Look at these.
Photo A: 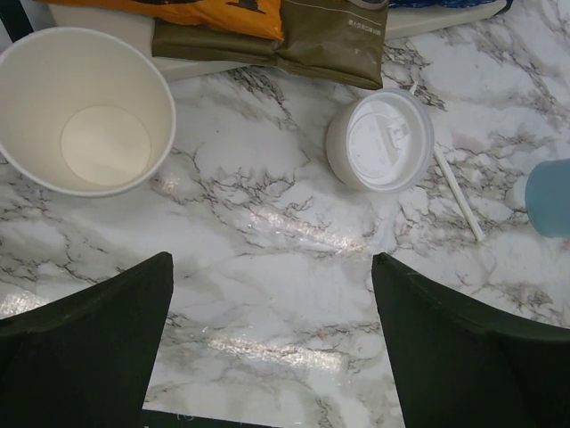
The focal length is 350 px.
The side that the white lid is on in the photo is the right.
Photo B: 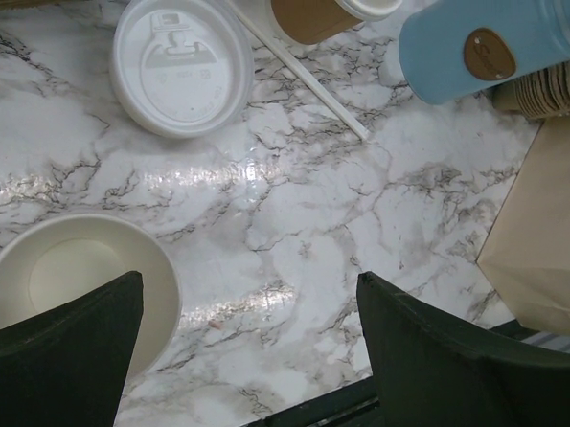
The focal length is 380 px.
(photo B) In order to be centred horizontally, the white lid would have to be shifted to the right.
